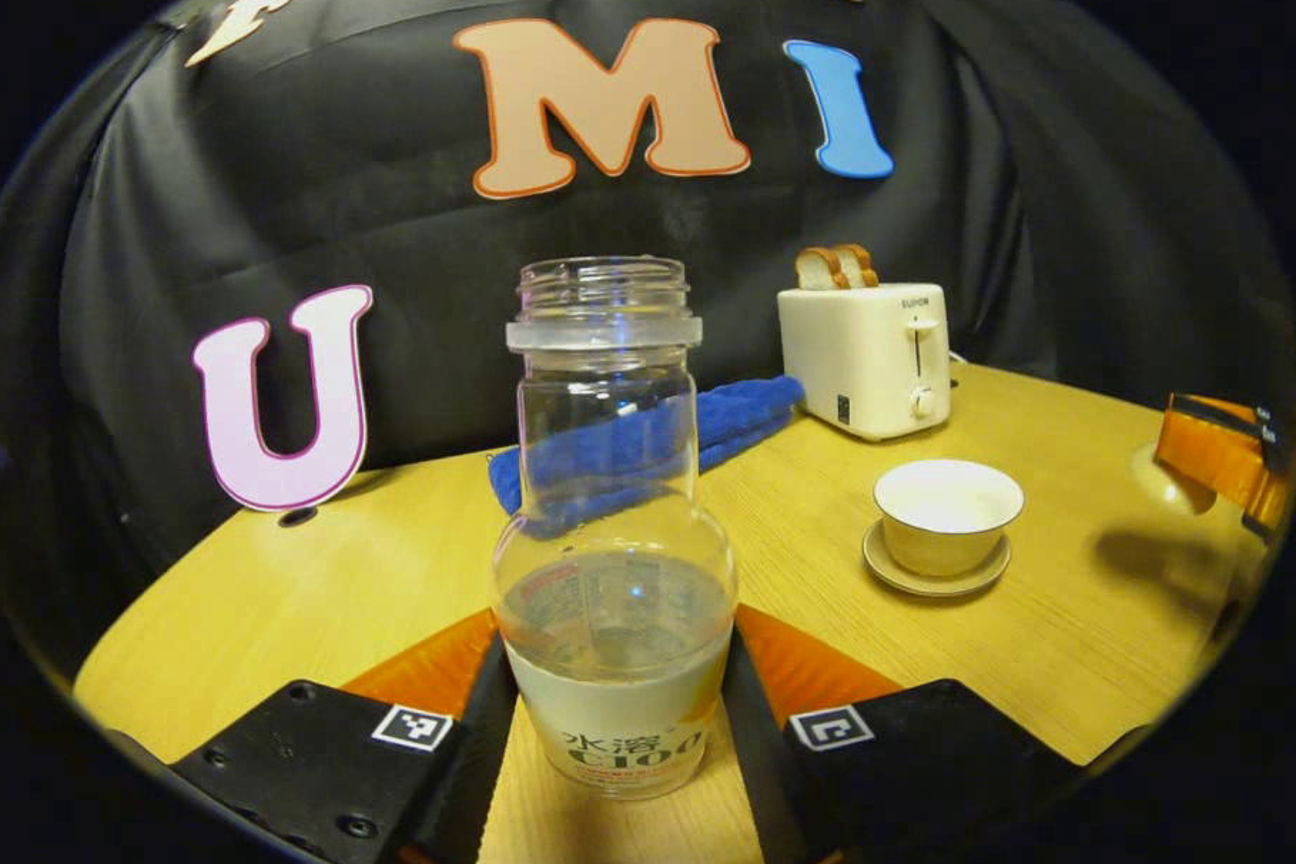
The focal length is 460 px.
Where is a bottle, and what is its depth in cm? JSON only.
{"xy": [613, 569], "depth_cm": 8.9}
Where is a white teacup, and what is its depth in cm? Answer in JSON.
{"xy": [948, 502], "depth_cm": 20.1}
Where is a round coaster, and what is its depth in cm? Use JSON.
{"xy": [961, 583], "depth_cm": 17.1}
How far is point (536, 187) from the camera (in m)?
0.47
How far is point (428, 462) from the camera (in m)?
0.56
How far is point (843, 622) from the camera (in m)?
0.19
